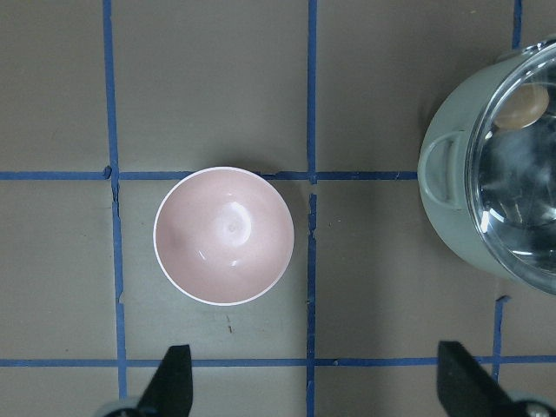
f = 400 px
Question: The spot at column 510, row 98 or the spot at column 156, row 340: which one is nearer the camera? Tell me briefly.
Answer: The spot at column 510, row 98, it seems.

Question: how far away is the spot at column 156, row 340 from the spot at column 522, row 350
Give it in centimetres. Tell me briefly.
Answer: 46.7 cm or so.

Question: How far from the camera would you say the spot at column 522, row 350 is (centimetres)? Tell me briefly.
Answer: I'd estimate 51.4 cm.

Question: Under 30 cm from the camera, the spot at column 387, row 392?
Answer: No

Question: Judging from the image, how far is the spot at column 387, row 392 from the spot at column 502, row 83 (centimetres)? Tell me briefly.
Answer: They're about 38.8 cm apart.

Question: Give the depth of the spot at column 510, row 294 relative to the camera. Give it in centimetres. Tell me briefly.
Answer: Somewhere near 50.6 cm.

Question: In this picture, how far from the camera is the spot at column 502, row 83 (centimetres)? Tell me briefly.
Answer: Around 35.8 cm.

